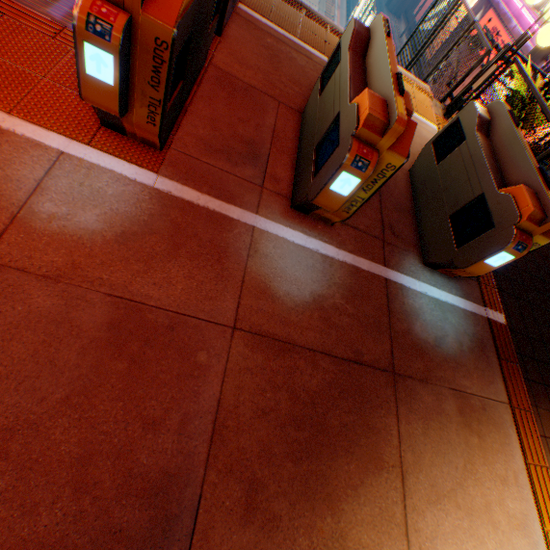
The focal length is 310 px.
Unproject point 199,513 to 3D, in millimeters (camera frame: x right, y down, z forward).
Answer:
(-411, 1310, 1673)

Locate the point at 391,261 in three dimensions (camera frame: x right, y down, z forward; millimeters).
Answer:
(1280, -146, 3368)

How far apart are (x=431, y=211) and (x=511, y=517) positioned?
3060mm

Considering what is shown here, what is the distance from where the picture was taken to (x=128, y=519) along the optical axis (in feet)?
5.07

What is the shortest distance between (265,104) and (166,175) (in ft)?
5.89

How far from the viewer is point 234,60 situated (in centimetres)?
384

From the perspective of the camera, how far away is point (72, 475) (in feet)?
5.04

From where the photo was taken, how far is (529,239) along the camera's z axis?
9.03 ft

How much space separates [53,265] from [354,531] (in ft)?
8.39

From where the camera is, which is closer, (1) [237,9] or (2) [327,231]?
(2) [327,231]

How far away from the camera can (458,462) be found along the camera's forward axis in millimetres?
2533

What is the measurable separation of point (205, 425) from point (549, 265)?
6.06 metres

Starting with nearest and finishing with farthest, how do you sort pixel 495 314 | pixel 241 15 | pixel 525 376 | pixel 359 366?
pixel 359 366, pixel 525 376, pixel 495 314, pixel 241 15

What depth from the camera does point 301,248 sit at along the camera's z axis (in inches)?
114

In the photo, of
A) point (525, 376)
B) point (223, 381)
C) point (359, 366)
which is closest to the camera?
point (223, 381)

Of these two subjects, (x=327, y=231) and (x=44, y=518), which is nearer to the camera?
(x=44, y=518)

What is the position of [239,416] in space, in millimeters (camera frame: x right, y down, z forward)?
(-231, 919, 1986)

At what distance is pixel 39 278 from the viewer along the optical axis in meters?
1.87

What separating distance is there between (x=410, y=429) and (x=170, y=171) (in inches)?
115

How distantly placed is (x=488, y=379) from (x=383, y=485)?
180cm

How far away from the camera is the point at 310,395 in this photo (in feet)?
7.41

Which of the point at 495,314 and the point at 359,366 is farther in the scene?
the point at 495,314

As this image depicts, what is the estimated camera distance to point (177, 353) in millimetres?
2006
